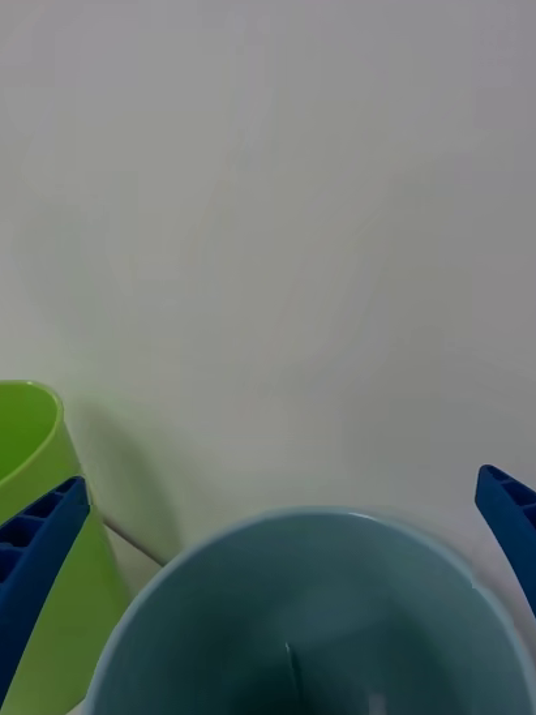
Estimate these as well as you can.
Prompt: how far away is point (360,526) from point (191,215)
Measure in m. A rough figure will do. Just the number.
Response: 0.17

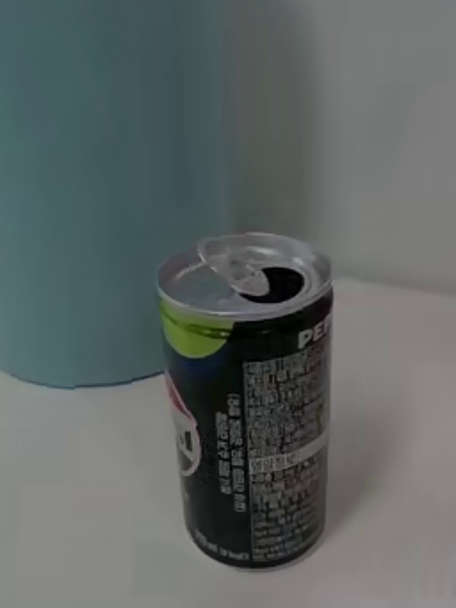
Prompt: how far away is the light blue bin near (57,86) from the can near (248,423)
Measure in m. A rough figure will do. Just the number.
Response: 0.15

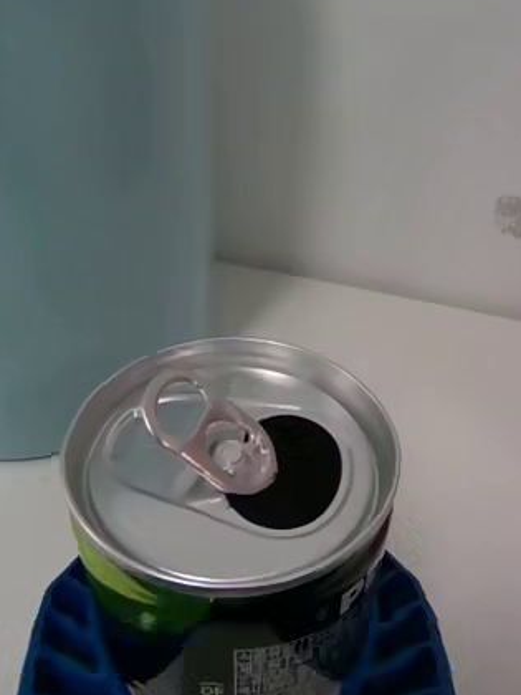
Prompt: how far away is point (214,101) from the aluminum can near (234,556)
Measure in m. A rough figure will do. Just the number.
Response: 0.24

